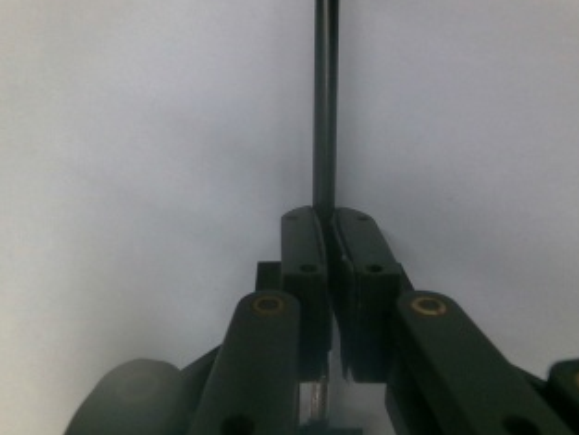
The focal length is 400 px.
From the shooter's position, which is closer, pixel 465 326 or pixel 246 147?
pixel 465 326

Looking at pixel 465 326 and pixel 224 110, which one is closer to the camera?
pixel 465 326

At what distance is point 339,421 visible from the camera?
4.07 inches

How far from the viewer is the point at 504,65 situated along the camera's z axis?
102 millimetres

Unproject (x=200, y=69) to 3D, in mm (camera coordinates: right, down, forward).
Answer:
(-25, -42, 112)

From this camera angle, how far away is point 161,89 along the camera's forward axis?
0.374 ft

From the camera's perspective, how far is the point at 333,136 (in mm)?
107

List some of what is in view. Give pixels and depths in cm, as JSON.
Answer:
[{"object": "black handle", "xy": [322, 97], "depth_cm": 10.4}]

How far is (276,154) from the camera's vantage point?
0.112 meters

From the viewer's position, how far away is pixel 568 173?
0.340ft

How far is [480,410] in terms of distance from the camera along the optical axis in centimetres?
4.7

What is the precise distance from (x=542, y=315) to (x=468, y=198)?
3.8cm

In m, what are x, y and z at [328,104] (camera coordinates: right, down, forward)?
(0.010, -0.029, 0.105)

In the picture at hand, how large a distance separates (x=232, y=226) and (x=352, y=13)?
0.066 meters

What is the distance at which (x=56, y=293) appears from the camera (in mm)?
126

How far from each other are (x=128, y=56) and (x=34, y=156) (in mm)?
43

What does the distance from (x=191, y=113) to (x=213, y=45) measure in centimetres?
2.0
